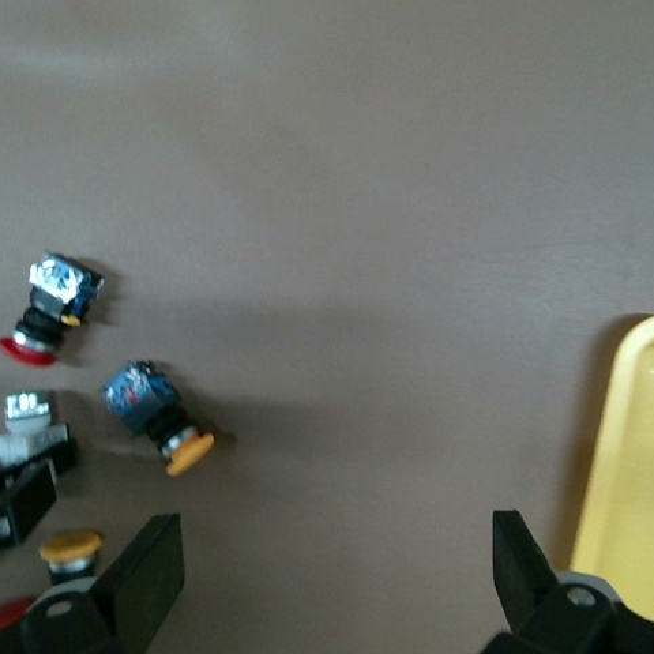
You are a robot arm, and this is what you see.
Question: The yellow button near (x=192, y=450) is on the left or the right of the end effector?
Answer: Left.

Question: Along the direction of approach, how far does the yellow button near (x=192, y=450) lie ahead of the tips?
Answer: 19.2 centimetres.

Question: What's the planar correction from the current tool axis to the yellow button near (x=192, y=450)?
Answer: Left by 11.0 centimetres and down by 4.5 centimetres.

